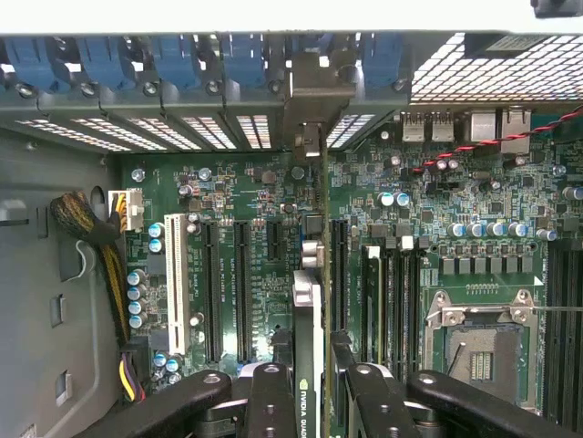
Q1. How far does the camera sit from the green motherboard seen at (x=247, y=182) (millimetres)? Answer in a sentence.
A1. The distance between the lens and the green motherboard seen at (x=247, y=182) is 227 millimeters.

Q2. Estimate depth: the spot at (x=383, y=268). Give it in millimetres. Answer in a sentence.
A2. The picture puts the spot at (x=383, y=268) at a depth of 229 millimeters.

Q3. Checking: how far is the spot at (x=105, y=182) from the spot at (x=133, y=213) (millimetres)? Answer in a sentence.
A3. A string stretched from the spot at (x=105, y=182) to the spot at (x=133, y=213) would measure 31 millimeters.

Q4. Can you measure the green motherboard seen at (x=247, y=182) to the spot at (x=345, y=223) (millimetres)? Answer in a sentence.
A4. The distance of the green motherboard seen at (x=247, y=182) from the spot at (x=345, y=223) is about 67 millimeters.

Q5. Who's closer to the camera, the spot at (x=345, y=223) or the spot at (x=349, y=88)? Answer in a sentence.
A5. In the comparison between the spot at (x=345, y=223) and the spot at (x=349, y=88), the closer to the camera is the spot at (x=349, y=88).

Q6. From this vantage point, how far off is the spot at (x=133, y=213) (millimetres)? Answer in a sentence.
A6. The spot at (x=133, y=213) appears at a camera distance of 206 millimeters.

